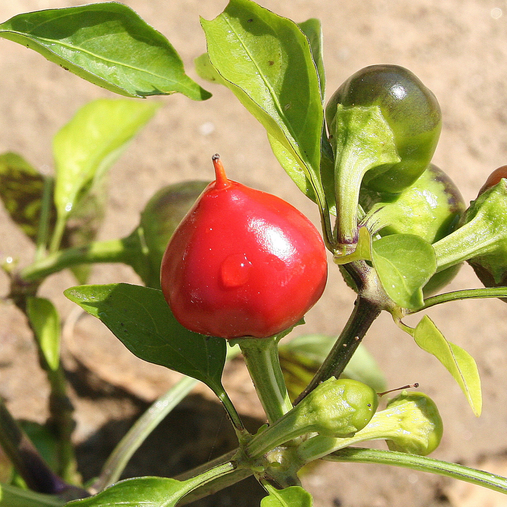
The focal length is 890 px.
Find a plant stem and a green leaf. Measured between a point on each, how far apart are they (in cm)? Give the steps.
Plant stem: at (79, 258), depth: about 18.8 cm
Green leaf: at (152, 329), depth: about 13.4 cm
Gap in the image plane: about 2.4 cm
Depth gap = 18.8 - 13.4 = 5.4 cm
Total distance = sqrt(gap in the image plane^2 + depth gap^2) = sqrt(2.4^2 + 5.4^2) = 5.9 cm
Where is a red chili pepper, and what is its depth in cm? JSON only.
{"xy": [242, 263], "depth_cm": 11.8}
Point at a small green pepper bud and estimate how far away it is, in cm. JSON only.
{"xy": [390, 426], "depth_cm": 13.5}
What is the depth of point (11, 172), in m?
0.215
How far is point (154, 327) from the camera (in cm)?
13.4
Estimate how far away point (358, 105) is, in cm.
12.7
